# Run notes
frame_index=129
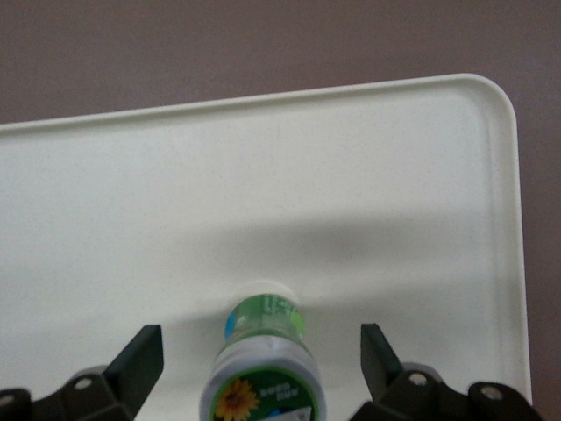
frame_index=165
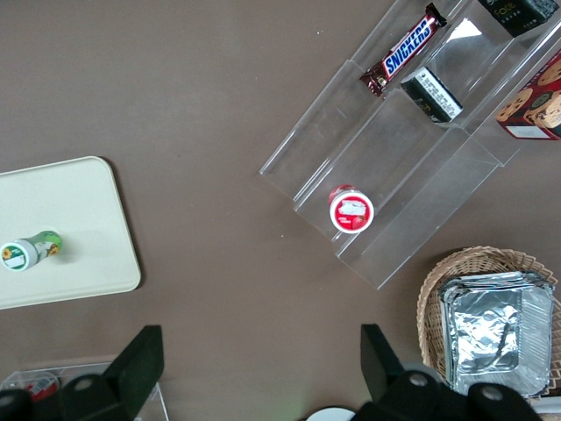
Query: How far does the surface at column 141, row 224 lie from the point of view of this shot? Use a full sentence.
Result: The surface at column 141, row 224 is at a depth of 63.9cm.
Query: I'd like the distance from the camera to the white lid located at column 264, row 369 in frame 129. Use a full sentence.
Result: The camera sees the white lid located at column 264, row 369 in frame 129 at a depth of 13.9cm.
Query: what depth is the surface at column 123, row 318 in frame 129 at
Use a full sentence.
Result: The scene depth at the surface at column 123, row 318 in frame 129 is 22.1cm.
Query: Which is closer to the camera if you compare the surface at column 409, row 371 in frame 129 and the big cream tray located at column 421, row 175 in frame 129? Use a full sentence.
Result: When the surface at column 409, row 371 in frame 129 and the big cream tray located at column 421, row 175 in frame 129 are compared by distance to the camera, the closer is the surface at column 409, row 371 in frame 129.
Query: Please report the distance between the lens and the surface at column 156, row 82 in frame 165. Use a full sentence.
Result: The camera sees the surface at column 156, row 82 in frame 165 at a depth of 58.1cm.
